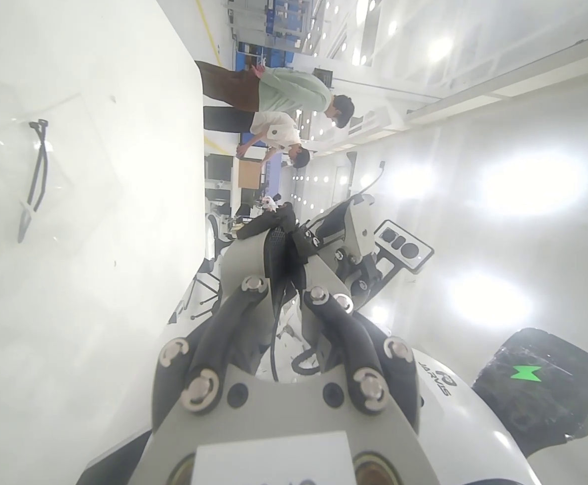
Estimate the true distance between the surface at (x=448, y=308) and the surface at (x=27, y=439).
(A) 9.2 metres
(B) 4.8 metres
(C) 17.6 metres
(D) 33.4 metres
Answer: B
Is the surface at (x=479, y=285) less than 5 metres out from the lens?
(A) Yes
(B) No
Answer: A
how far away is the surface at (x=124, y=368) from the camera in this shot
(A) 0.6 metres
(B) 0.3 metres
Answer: B
